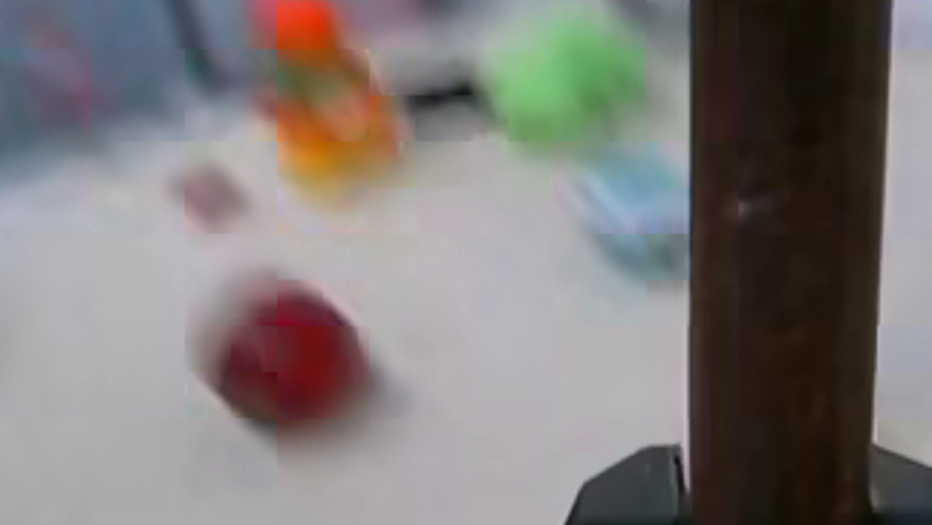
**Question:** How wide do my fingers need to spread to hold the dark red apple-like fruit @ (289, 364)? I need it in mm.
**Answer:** 51 millimetres.

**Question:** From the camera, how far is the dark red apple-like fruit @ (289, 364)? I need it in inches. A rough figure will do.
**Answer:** 16 inches.

